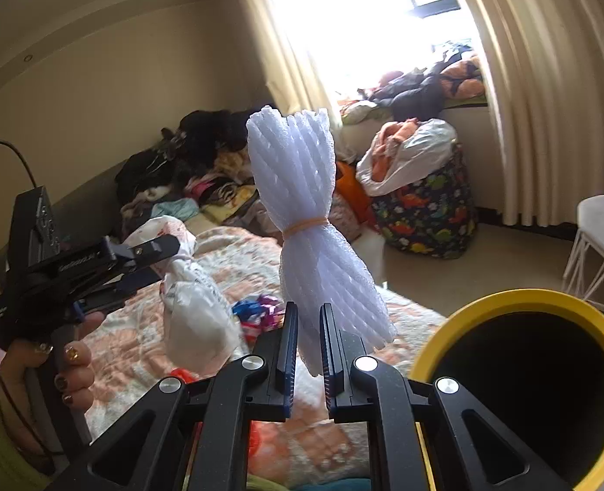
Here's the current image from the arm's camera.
Q: Which is further off, the spot at pixel [399, 34] or the spot at pixel [214, 87]? Tell me briefly.
A: The spot at pixel [214, 87] is the more distant one.
Q: In this picture, how far from the camera is the spot at pixel [266, 401], in inches? Tell me briefly.
A: Looks like 2.6 inches.
Q: How far is the yellow-rimmed bin from where the picture was taken, in inches? Tell me briefly.
A: Looks like 9.5 inches.
